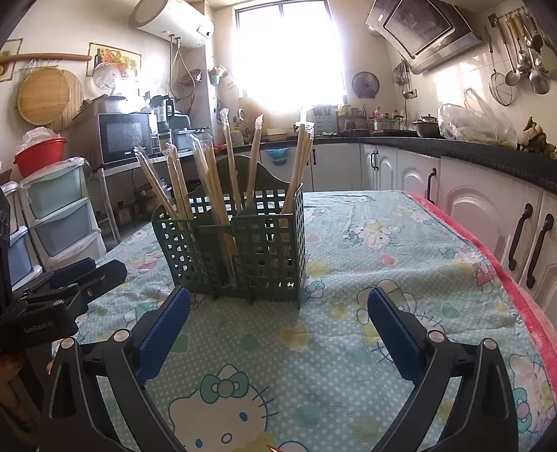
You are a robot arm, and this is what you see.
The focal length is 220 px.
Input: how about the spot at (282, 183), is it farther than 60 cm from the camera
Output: no
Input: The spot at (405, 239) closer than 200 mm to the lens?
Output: no
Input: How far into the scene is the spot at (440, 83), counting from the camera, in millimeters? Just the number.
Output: 963
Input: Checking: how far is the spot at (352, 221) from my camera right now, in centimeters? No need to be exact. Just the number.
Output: 44
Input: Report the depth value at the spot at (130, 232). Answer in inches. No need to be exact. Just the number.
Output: 38
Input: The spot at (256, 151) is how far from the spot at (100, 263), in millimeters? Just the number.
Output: 427
